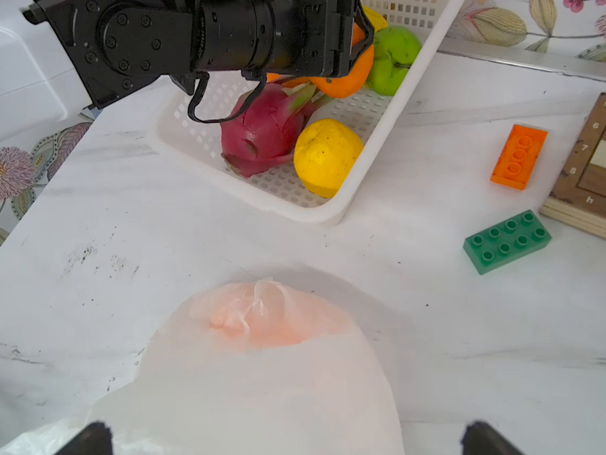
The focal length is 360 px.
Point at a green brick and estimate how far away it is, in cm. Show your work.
Pixel: (506, 239)
Edge pixels: (499, 223), (515, 259)
Span in the image = sqrt((515 - 499)^2 + (259 - 223)^2) = 39 px
True span: about 3.5 cm
Depth = focal length * true span / span in the image = 360 * 3.5 / 39 = 32.3 cm
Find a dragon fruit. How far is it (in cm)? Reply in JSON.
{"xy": [260, 128], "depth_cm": 39.8}
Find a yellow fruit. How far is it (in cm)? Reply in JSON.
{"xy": [324, 156], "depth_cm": 36.1}
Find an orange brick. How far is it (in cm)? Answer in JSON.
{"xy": [519, 156], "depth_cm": 37.0}
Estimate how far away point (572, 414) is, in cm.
28.6
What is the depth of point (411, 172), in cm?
40.9
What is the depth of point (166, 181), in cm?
52.5
